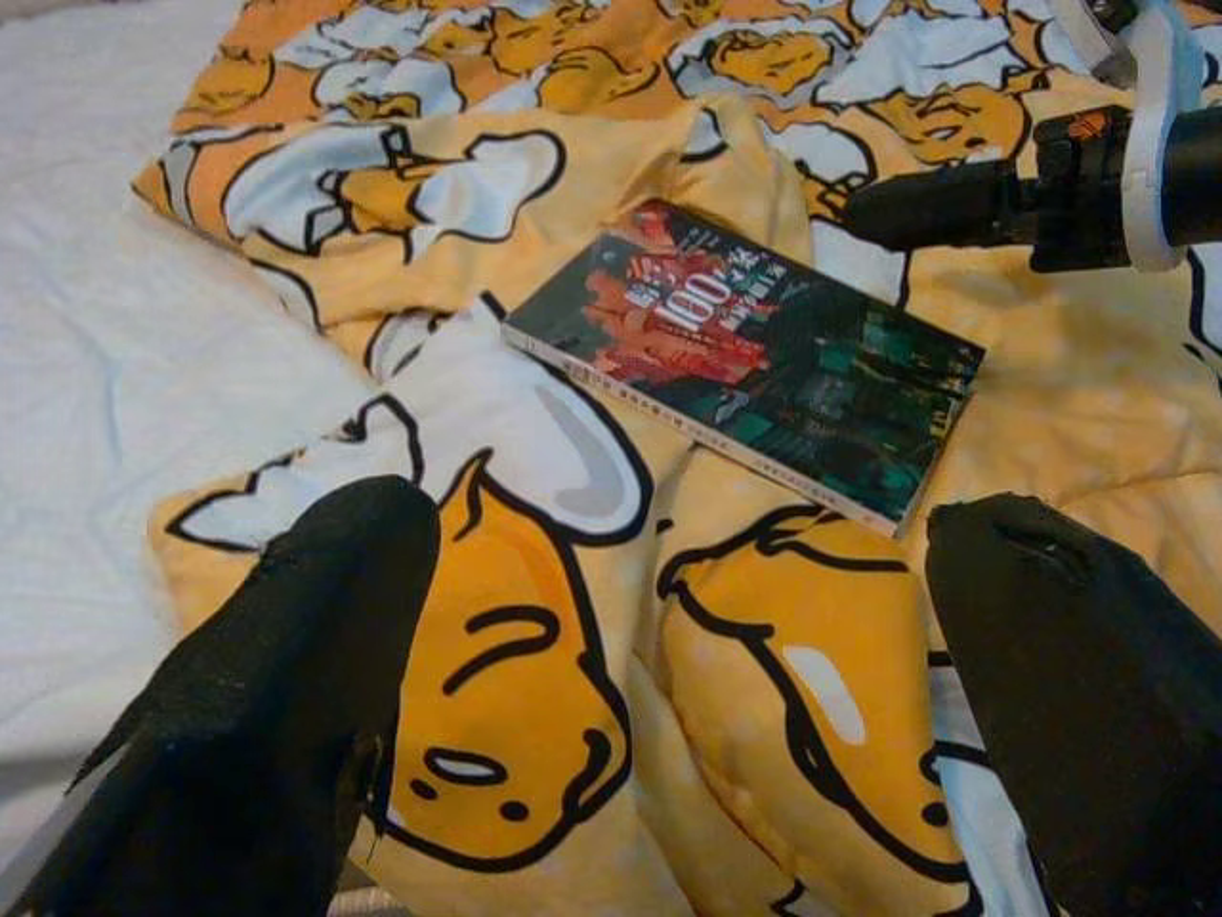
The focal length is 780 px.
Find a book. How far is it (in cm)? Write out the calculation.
Location: (743, 354)
Endpoints: (564, 266), (944, 445)
Span in the image = sqrt((944 - 564)^2 + (445 - 266)^2) = 420 px
Actual span: about 19.9 cm
Depth = focal length * actual span / span in the image = 780 * 19.9 / 420 = 37.0 cm
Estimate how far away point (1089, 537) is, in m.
0.08
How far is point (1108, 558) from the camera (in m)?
0.07
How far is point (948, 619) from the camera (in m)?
0.10
